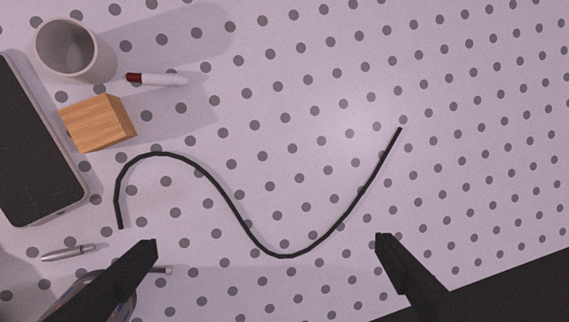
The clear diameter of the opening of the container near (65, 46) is 0.04 meters.
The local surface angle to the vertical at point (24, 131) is 90°.
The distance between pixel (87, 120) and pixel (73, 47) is 0.07 meters.
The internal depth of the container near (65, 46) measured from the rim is 0.05 meters.
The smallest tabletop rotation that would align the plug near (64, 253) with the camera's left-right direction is 10°.
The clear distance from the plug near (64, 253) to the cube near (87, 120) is 0.09 meters.
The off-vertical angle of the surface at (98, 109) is 90°.
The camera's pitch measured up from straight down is 13°.
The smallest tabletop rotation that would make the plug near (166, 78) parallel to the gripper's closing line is 3°.
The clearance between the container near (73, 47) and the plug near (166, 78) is 0.01 meters.
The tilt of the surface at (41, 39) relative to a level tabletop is 90°.
